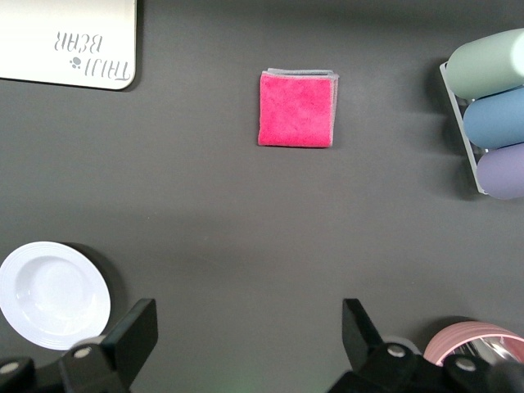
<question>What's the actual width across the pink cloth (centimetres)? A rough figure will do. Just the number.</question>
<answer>12</answer>
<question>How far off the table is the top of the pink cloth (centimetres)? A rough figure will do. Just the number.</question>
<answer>2</answer>
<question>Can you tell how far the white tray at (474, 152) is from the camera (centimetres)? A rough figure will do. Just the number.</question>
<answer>50</answer>
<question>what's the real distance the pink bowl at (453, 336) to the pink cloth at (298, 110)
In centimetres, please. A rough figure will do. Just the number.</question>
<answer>45</answer>
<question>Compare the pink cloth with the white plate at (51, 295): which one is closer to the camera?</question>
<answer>pink cloth</answer>
